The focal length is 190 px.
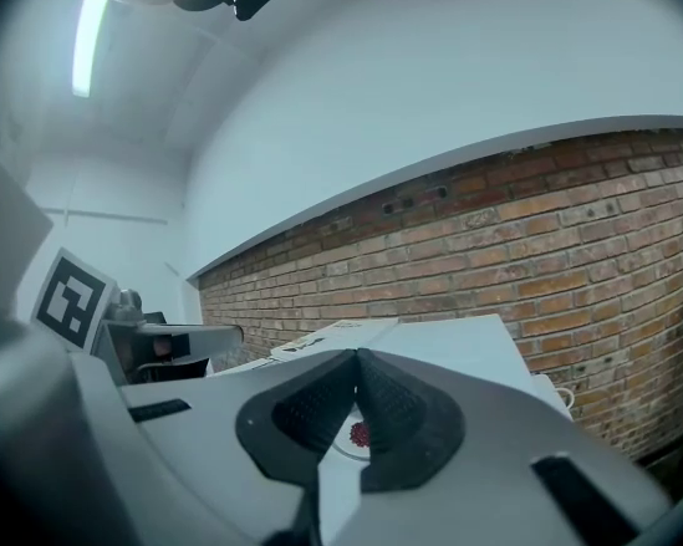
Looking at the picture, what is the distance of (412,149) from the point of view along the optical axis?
0.423 metres

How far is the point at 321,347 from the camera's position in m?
0.364

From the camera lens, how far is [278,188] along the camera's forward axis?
735 mm

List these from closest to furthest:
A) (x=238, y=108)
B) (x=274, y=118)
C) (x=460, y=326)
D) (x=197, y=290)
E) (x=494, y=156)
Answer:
(x=460, y=326) → (x=494, y=156) → (x=274, y=118) → (x=238, y=108) → (x=197, y=290)

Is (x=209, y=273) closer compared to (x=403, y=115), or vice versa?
(x=403, y=115)

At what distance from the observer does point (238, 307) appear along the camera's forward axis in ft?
4.319

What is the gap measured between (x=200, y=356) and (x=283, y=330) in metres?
0.920

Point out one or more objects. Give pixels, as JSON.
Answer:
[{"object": "red food", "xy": [358, 434]}]

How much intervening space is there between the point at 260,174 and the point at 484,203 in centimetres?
92.8

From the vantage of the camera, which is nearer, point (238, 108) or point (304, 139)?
point (304, 139)

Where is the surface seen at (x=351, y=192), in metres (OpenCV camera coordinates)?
(0.029, -0.261, 0.574)

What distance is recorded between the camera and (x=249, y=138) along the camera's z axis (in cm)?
86.0

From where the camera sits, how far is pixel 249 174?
0.862 m

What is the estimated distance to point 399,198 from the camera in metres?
0.589

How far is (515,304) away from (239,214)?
124.2 cm

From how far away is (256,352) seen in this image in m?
1.208

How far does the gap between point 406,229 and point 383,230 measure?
0.081m

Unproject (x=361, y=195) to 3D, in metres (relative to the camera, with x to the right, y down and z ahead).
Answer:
(0.066, -0.265, 0.611)
